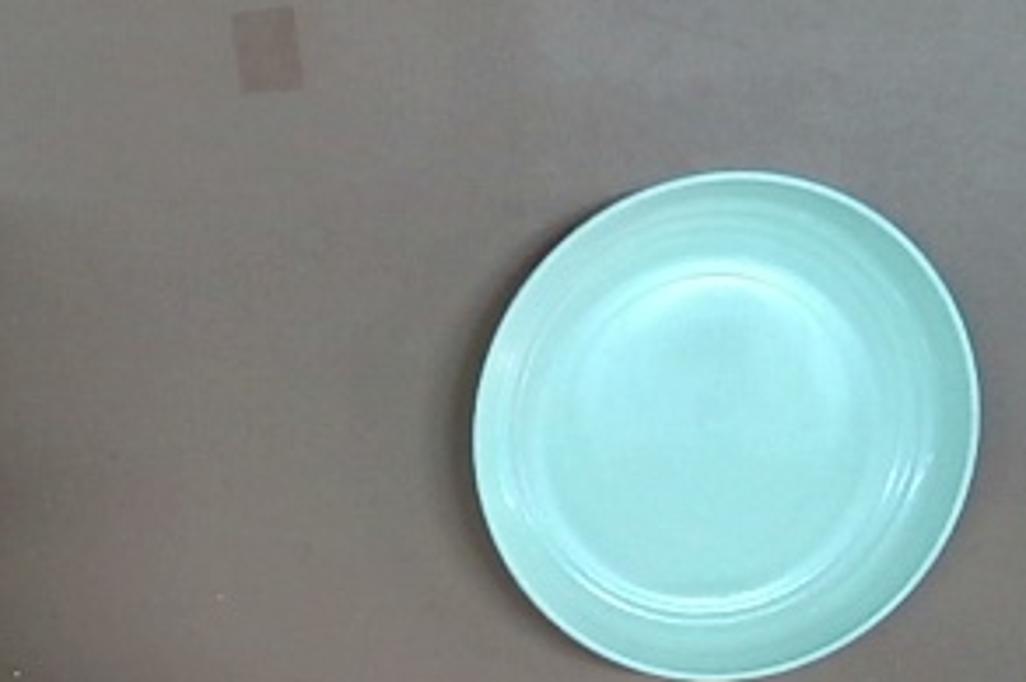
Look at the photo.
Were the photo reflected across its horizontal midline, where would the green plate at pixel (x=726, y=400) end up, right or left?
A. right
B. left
A. right
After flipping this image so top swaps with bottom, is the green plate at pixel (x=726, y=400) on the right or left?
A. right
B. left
A. right
